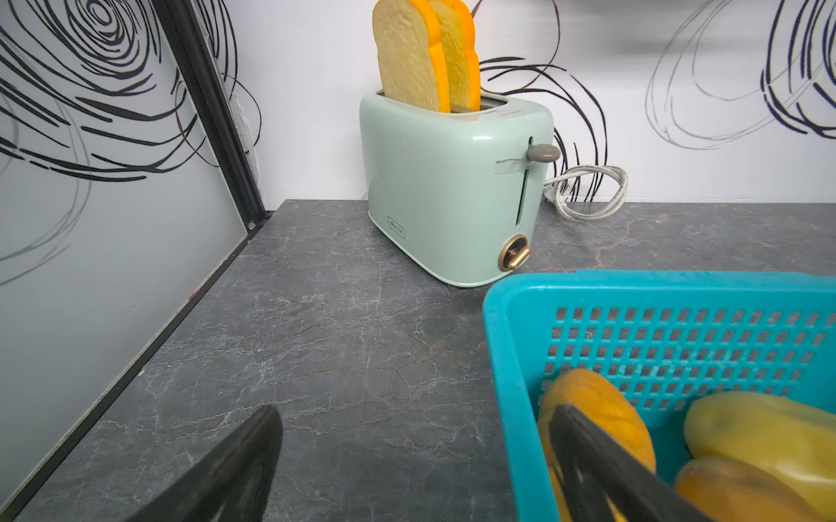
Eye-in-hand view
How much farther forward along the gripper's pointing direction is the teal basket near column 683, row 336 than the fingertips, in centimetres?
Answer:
about 8.3 centimetres
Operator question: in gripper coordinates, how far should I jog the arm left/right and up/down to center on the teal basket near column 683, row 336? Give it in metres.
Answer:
0.170 metres right; 0.034 metres down
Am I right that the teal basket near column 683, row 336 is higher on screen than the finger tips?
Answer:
yes
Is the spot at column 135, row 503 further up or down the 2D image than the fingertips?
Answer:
down
